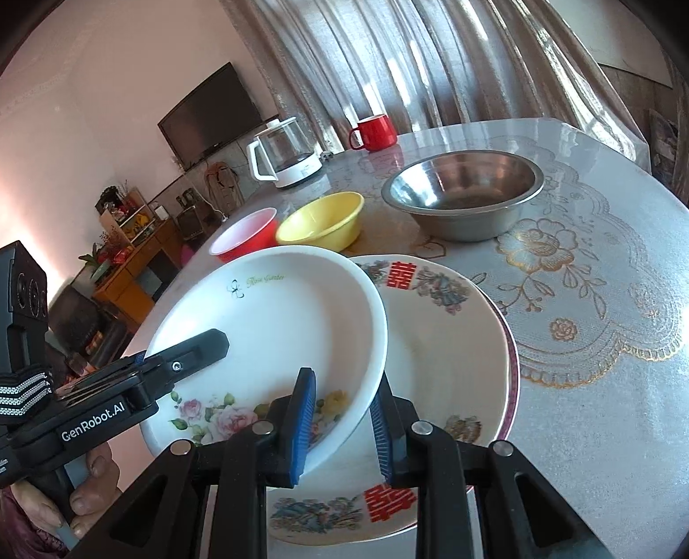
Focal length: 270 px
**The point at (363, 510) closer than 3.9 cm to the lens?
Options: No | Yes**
No

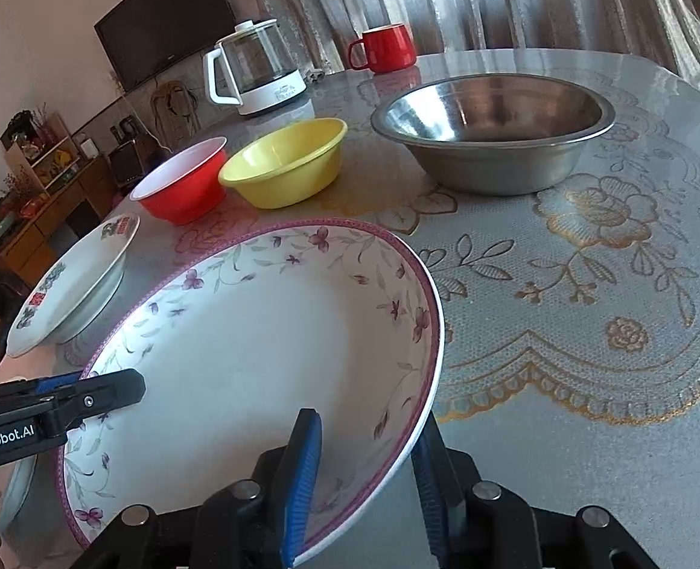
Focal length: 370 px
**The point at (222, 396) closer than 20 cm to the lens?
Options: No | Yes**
Yes

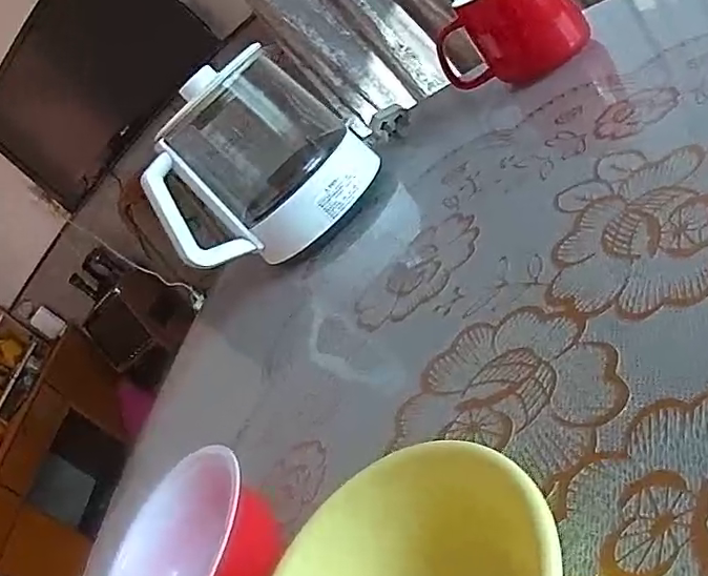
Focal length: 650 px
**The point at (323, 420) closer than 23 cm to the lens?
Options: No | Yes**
No

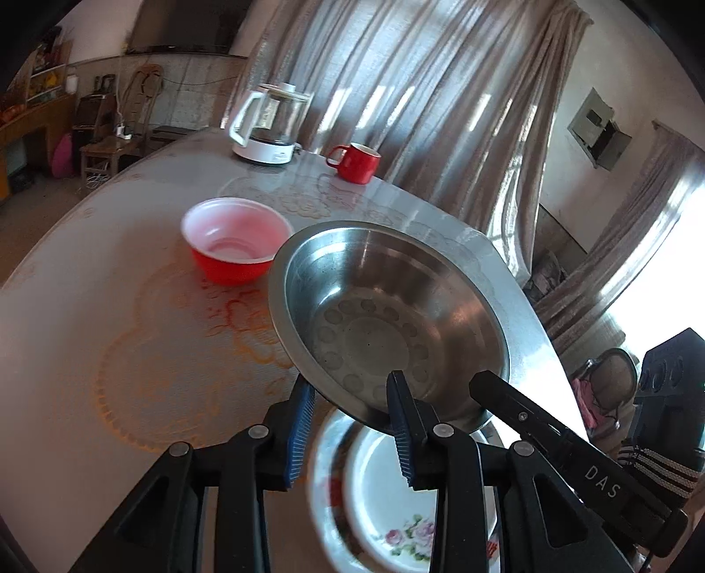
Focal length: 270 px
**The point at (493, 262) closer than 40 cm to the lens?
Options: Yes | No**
No

